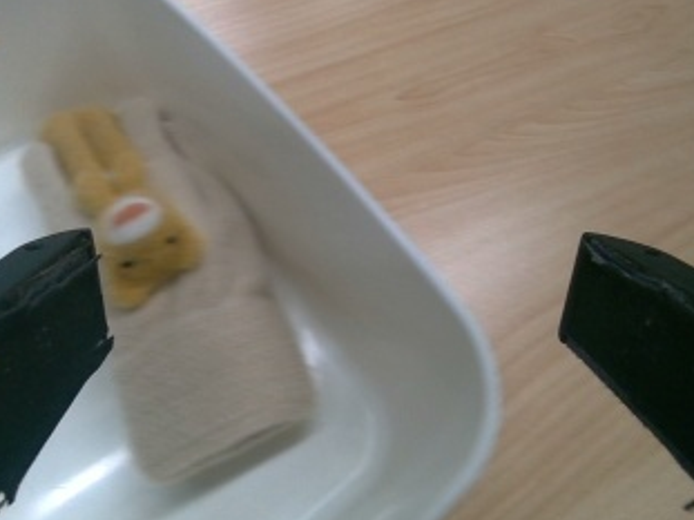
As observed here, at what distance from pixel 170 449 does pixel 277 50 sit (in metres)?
0.265

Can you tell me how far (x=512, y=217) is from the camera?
28.6 centimetres

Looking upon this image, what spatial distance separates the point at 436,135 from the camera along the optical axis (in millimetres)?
308

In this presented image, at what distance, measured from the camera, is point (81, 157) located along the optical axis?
215 mm

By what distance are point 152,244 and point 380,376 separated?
0.391ft

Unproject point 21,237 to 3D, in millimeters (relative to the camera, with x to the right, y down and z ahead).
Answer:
(-164, -11, 229)

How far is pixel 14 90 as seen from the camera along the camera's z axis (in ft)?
0.783

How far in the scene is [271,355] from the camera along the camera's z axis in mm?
183

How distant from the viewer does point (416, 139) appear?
12.00 inches

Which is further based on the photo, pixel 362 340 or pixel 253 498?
pixel 362 340

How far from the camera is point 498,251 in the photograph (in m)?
0.273

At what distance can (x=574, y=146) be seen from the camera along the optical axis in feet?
1.051

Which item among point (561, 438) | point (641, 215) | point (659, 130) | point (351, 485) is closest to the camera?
point (351, 485)

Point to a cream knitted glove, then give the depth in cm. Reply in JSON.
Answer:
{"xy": [213, 338], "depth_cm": 17.8}

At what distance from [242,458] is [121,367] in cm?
6.6

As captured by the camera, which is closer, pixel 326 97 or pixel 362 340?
pixel 362 340

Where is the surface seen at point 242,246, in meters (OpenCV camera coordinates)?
(-0.045, -0.006, 0.205)

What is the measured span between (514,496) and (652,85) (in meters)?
0.303
